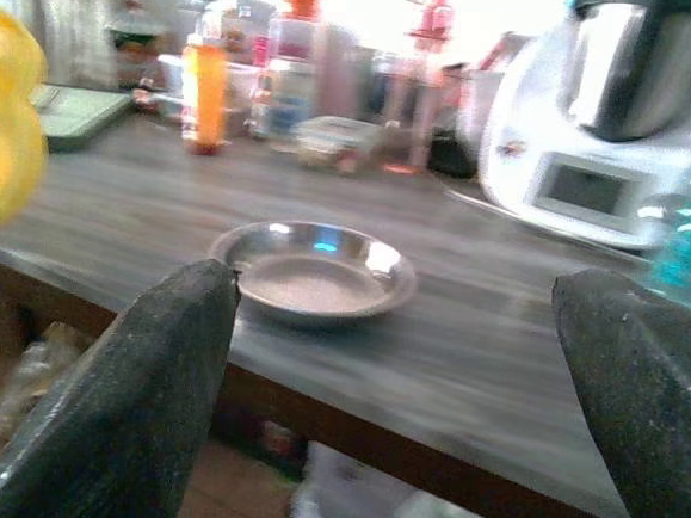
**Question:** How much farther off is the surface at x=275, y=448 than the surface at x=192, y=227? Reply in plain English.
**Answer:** By about 55.9 centimetres.

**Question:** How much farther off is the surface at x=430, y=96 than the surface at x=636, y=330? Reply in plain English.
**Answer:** By about 68.5 centimetres.

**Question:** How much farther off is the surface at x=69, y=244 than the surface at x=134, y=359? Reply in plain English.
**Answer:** By about 36.7 centimetres.

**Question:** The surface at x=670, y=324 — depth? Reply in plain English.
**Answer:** That's 7.1 centimetres.

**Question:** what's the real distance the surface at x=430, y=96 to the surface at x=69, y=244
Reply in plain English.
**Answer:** That's roughly 55.8 centimetres.

